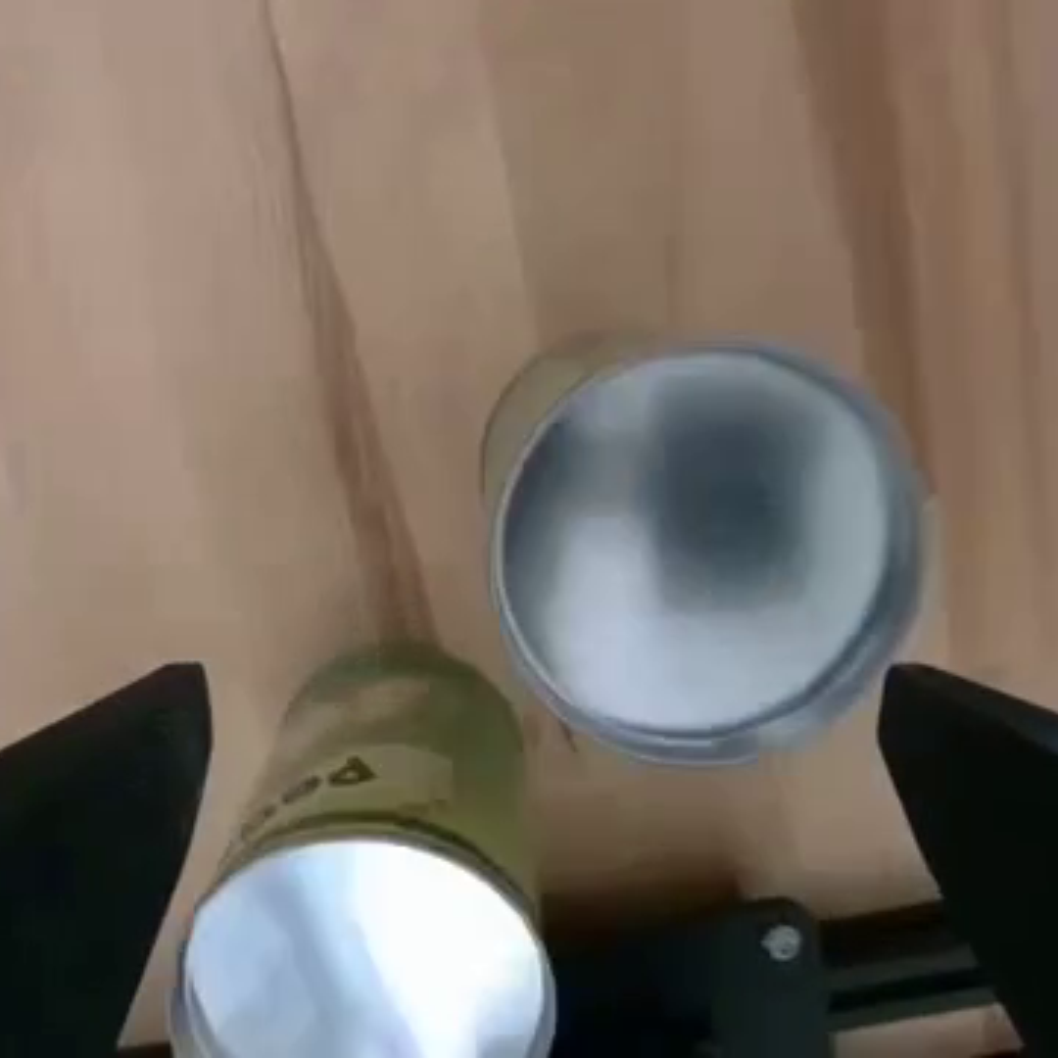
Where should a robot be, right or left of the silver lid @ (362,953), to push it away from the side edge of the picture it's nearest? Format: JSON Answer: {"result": "left"}
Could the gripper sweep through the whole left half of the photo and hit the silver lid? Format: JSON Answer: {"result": "yes"}
